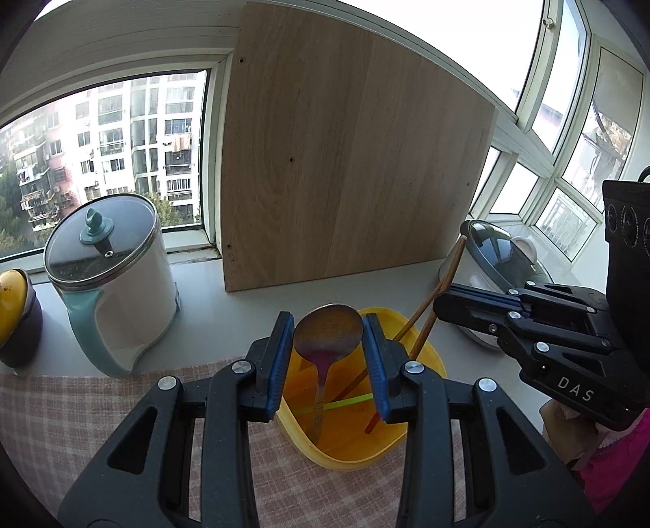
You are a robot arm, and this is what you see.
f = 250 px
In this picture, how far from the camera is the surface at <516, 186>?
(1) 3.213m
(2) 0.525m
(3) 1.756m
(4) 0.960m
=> (4)
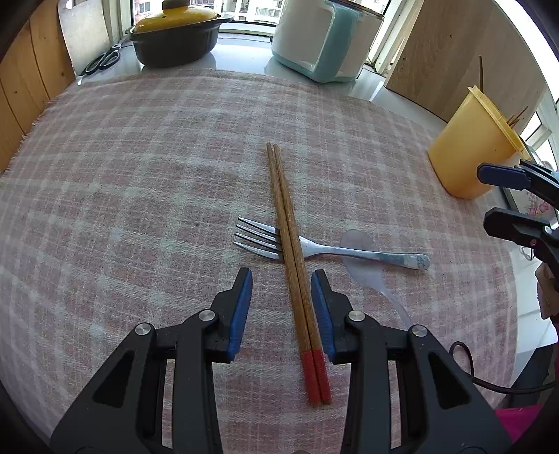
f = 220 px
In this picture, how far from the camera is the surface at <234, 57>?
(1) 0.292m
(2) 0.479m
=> (1)
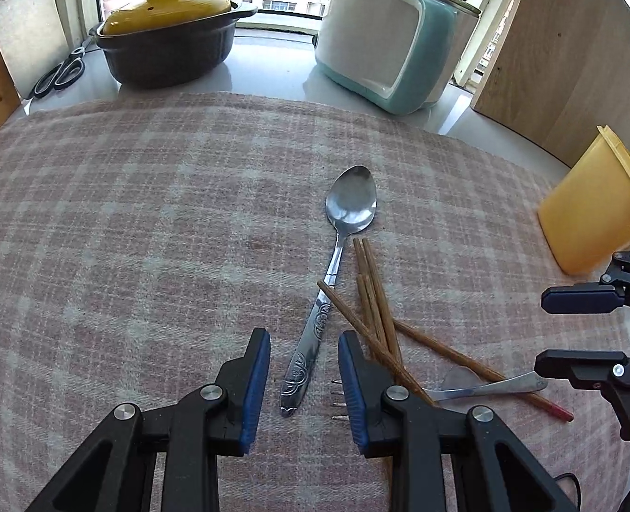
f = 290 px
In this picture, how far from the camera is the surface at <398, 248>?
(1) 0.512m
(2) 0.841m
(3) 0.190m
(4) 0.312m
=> (3)
